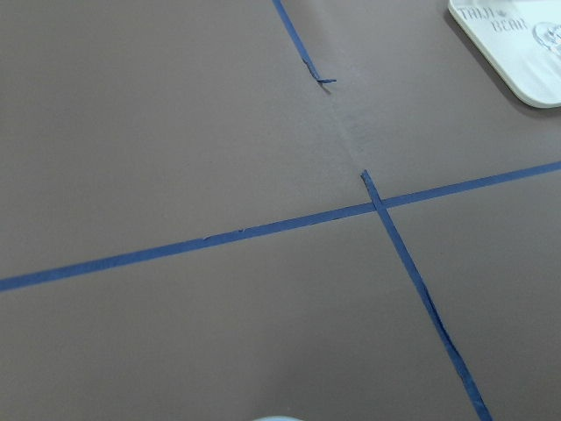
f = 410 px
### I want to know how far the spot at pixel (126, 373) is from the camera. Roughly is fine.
approximately 28 cm

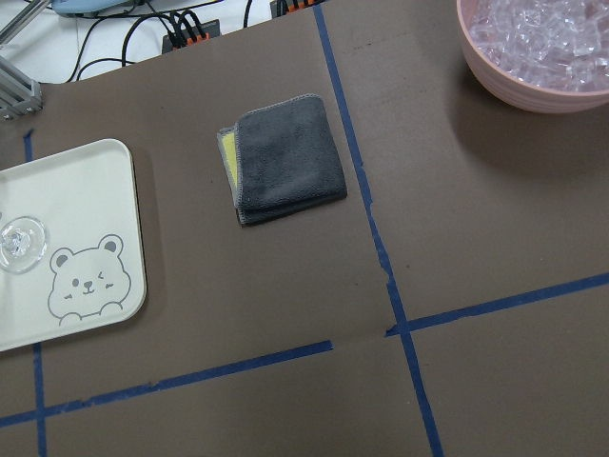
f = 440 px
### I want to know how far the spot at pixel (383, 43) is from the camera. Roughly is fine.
approximately 52 cm

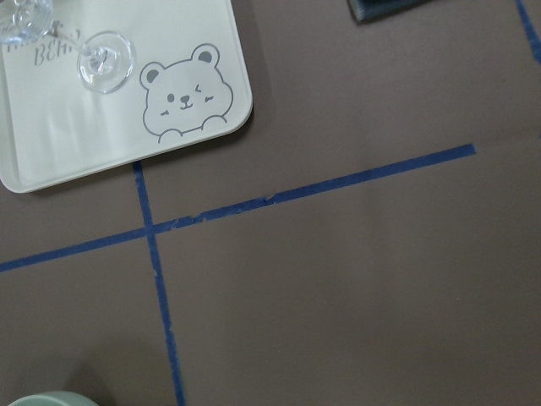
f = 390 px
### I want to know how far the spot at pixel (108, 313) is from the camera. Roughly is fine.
approximately 42 cm

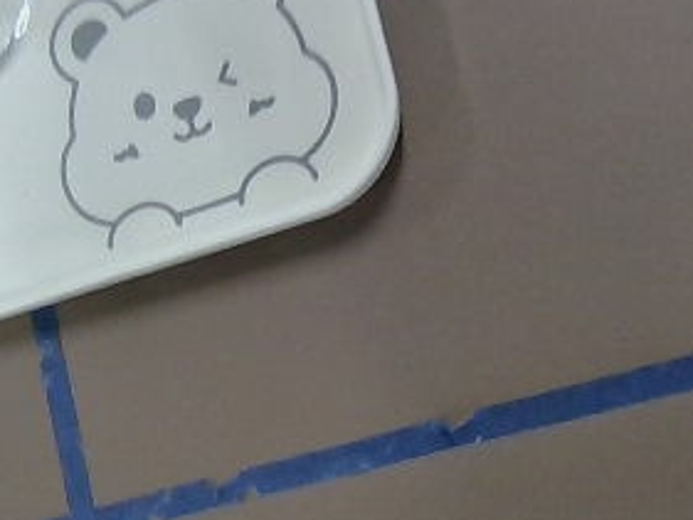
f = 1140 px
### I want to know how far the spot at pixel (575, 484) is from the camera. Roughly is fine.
approximately 33 cm

